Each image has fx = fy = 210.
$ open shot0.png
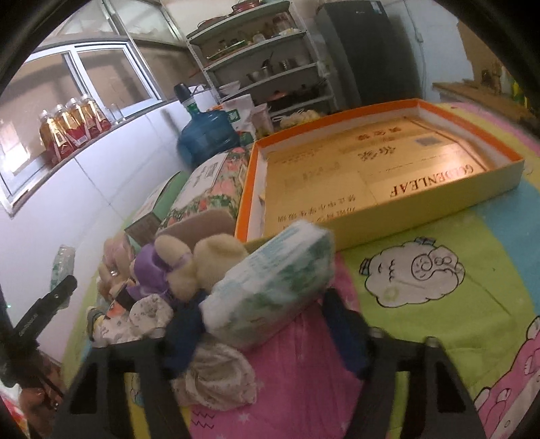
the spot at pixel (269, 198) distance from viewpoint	22 cm
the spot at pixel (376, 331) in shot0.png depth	7 cm
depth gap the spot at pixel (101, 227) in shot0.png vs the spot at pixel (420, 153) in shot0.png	26 cm
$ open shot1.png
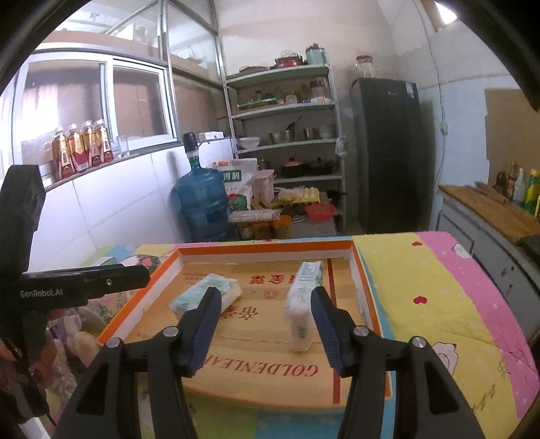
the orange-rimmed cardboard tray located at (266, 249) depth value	32 cm
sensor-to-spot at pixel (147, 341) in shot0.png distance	6 cm
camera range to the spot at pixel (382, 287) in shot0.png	11 cm
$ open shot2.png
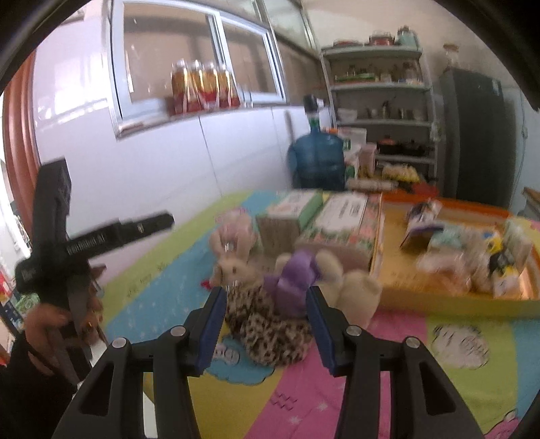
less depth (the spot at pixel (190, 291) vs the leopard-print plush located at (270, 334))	the leopard-print plush located at (270, 334)
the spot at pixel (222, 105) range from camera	57 cm
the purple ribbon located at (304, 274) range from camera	17 cm
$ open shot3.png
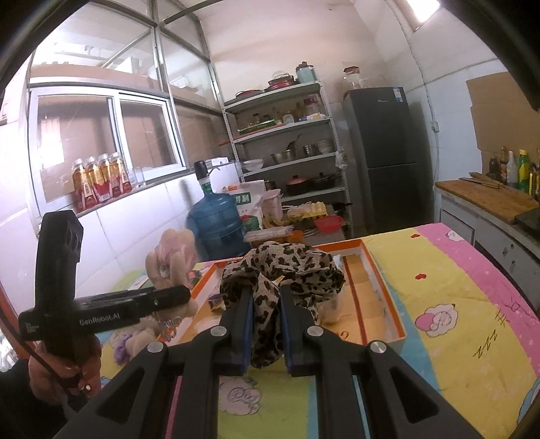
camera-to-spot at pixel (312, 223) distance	140 cm
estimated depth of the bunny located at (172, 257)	20 cm
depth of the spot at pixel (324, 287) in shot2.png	17 cm
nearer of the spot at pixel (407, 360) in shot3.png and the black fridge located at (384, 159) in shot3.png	the spot at pixel (407, 360) in shot3.png
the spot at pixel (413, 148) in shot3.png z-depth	141 cm
